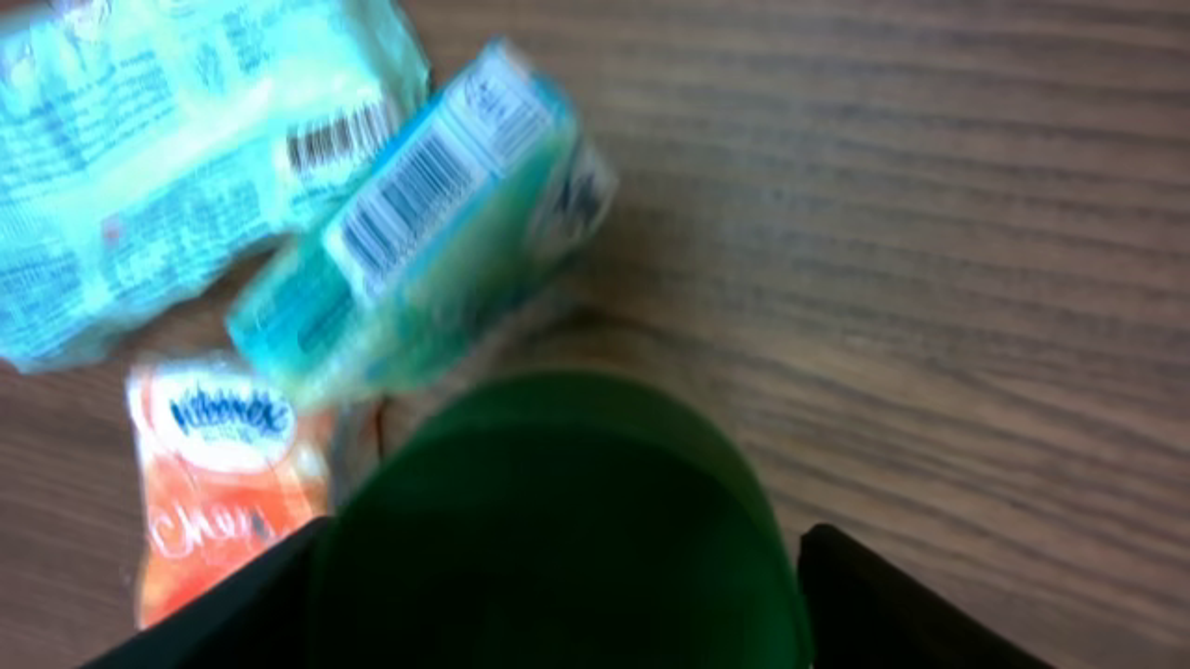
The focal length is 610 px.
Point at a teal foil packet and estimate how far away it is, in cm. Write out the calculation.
Pixel: (480, 203)
Edges: (280, 389), (573, 109)
Size in pixels = √((573 - 280)² + (389 - 109)²) = 405 px
True size ≈ 7.2 cm
Distance = focal length · true size / size in pixels = 610 · 7.2 / 405 = 10.8 cm
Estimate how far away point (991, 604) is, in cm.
15.6
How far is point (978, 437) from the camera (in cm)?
15.1
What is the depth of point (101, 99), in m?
0.131
